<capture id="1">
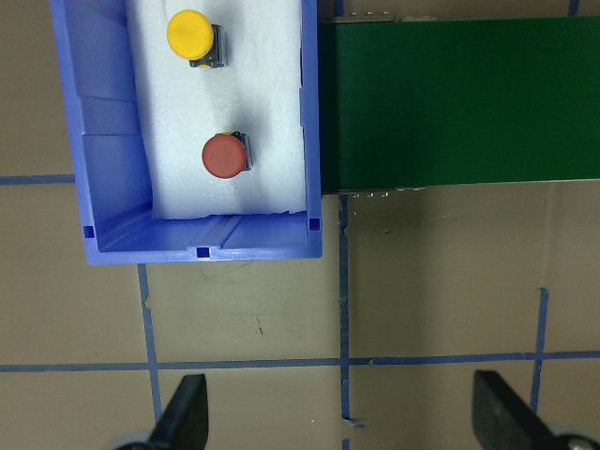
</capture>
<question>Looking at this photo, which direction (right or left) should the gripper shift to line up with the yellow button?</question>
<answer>left</answer>
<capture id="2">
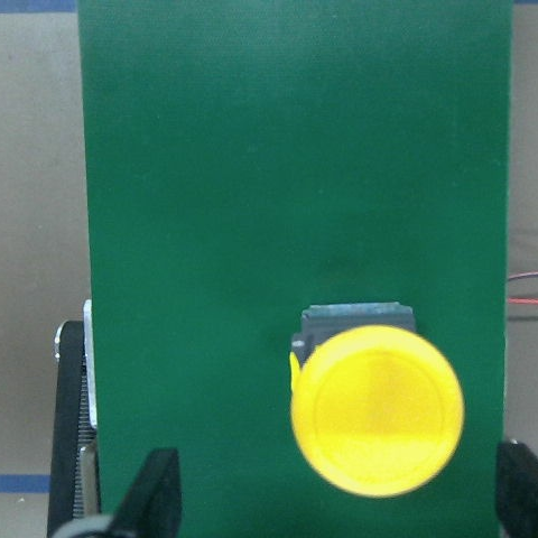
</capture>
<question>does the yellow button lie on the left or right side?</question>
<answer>right</answer>
